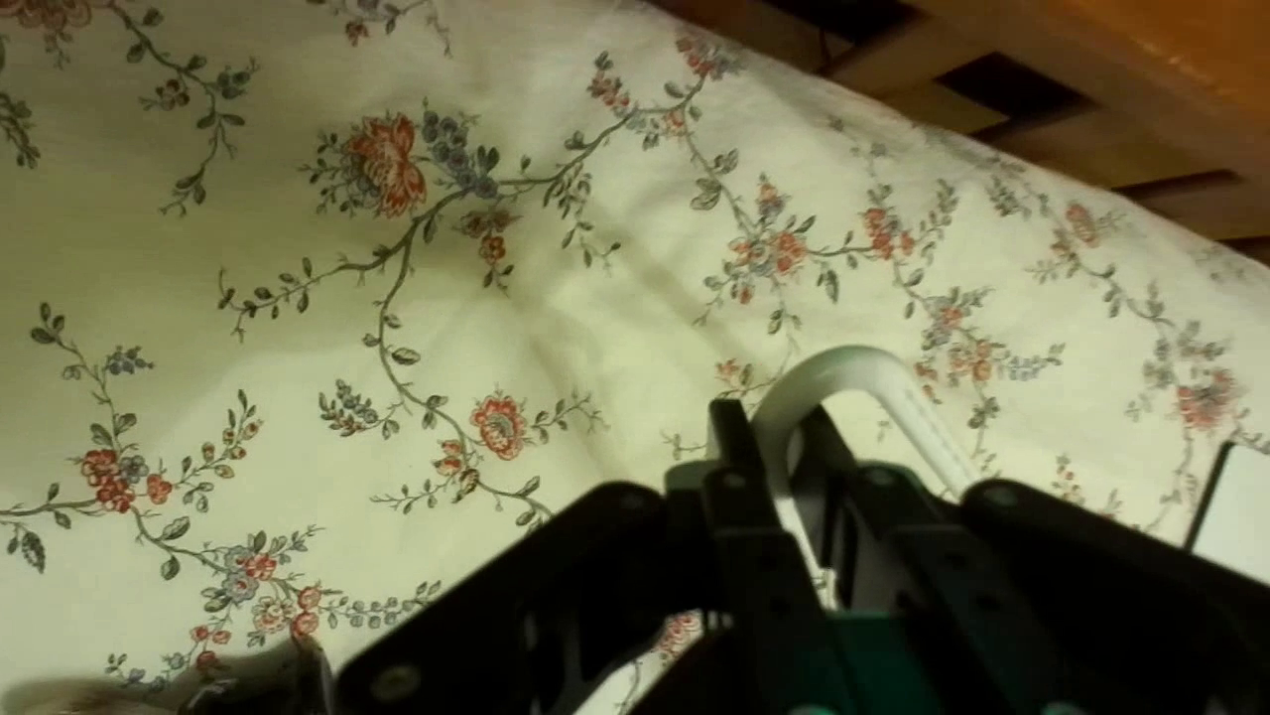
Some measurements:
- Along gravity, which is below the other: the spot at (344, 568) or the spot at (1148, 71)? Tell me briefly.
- The one that's lower is the spot at (344, 568).
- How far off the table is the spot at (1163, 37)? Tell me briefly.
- The spot at (1163, 37) is 0.107 meters above the table.
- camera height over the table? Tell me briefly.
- The lens's height over the table is 0.300 meters.
